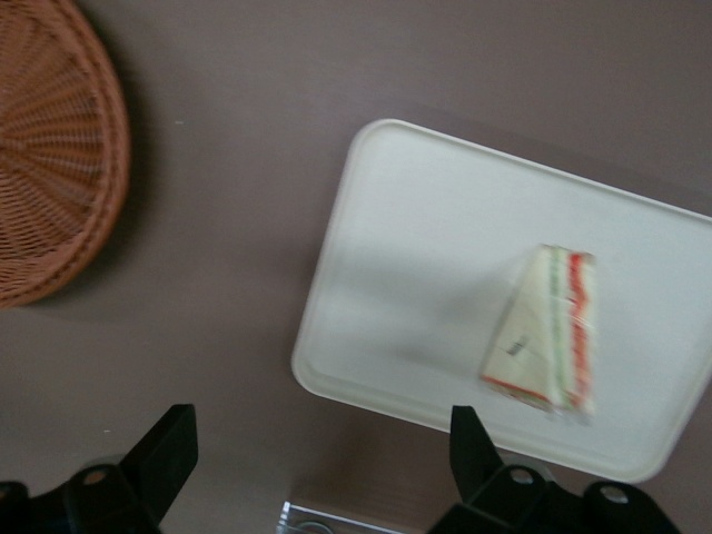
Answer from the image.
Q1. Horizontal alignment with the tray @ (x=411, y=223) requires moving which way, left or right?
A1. right

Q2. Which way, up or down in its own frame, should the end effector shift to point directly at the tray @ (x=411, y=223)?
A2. up

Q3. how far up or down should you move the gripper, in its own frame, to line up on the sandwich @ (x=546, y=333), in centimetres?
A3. 4.2 cm down

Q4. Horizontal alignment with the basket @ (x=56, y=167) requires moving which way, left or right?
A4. left

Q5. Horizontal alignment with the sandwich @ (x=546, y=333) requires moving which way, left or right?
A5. right

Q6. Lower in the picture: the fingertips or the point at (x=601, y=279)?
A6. the fingertips

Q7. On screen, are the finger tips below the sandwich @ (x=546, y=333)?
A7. yes

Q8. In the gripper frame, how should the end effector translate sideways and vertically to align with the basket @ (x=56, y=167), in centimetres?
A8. 25.7 cm left, then 10.8 cm up

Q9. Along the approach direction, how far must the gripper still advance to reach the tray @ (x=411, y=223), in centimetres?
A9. about 23.9 cm

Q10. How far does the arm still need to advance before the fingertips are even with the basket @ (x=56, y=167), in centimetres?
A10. about 24.2 cm

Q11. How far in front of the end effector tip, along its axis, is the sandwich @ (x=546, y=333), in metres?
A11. about 0.230 m

